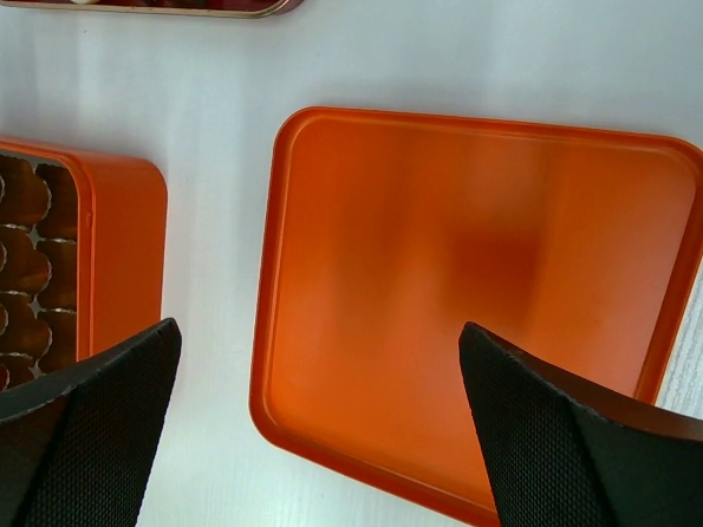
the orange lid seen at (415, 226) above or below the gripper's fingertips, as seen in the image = above
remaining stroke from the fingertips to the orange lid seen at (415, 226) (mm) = 78
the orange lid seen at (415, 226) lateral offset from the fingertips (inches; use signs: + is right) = 2
